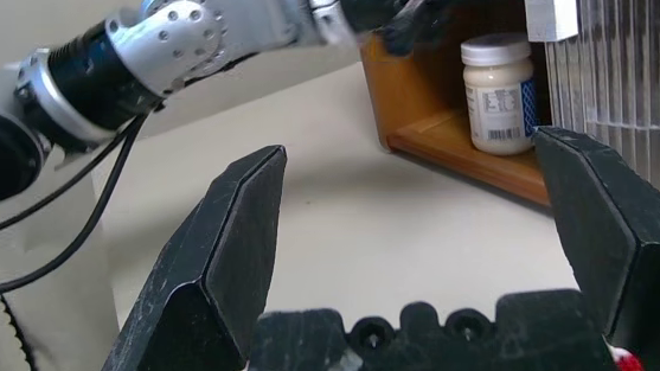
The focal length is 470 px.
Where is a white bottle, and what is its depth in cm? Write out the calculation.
Position in the image: (500, 68)
Endpoints: (495, 35), (505, 154)
Size in the image = √((505 - 495)² + (154 - 35)²) = 119 px
Real size ≈ 10.1 cm
Depth = focal length × real size / size in the image = 470 × 10.1 / 119 = 39.9 cm
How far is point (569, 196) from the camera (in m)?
0.091
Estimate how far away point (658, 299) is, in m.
0.067
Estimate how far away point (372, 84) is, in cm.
46.7
